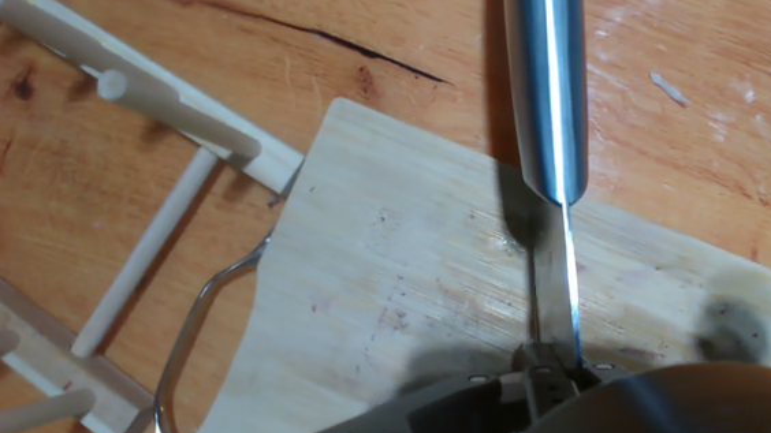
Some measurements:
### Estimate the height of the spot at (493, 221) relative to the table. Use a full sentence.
Measured up from the table, the spot at (493, 221) is at 1.8 centimeters.

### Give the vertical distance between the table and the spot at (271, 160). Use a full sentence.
The spot at (271, 160) is 1.9 centimeters above the table.

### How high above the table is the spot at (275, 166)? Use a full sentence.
Measured up from the table, the spot at (275, 166) is at 1.9 centimeters.

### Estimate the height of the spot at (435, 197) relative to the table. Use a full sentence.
The spot at (435, 197) is 1.8 centimeters above the table.

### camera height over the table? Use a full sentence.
The lens's height over the table is 26.7 centimeters.

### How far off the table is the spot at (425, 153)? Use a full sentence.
The spot at (425, 153) is 1.8 centimeters above the table.

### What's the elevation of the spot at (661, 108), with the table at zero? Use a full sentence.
The spot at (661, 108) is 0.0 centimeters above the table.

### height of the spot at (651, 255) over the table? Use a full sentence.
Measured up from the table, the spot at (651, 255) is at 1.8 centimeters.

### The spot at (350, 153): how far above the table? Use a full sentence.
Relative to the table, the height of the spot at (350, 153) is 1.9 centimeters.

